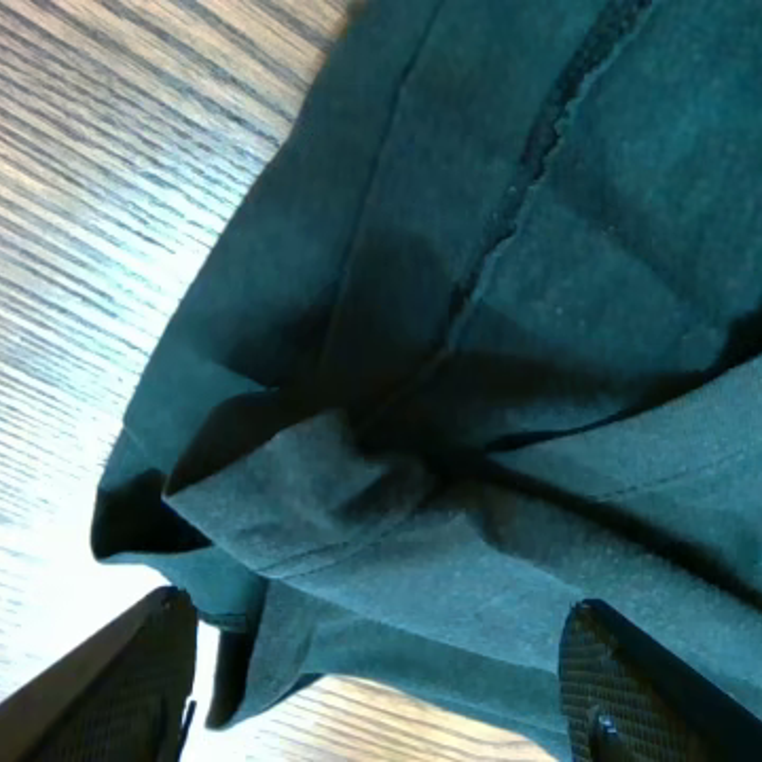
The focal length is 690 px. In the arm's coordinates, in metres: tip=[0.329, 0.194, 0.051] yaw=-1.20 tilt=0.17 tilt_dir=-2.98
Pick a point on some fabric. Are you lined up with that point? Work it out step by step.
Fabric: pixel (608, 346)
Going straight down, the gripper lands at: (389, 399)
Offset right in the image: about 0.041 m
Offset up in the image: about 0.013 m
Image right, in the arm's axes = (cos(yaw), sin(yaw)) = (cos(-1.20), sin(-1.20)) = (0.362, -0.932)
Image up, in the arm's axes = (-sin(yaw), cos(yaw)) = (0.932, 0.362)
Move = offset right * image right + offset up * image up = 0.041 * (0.362, -0.932) + 0.013 * (0.932, 0.362) = (0.027, -0.034) m
Target = tip + move = (0.329, 0.194) + (0.027, -0.034) = (0.356, 0.160) m
Distance to move = sqrt(0.027^2 + (-0.034)^2) = 0.043 m
Lined up (within 0.02 m)? 0.043 >= 0.02, so no
